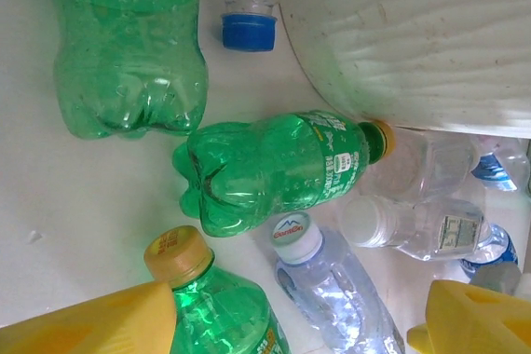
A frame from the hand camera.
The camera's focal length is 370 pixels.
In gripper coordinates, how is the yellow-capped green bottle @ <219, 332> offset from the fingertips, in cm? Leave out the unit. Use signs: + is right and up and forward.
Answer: -3.9, -8.3, 5.8
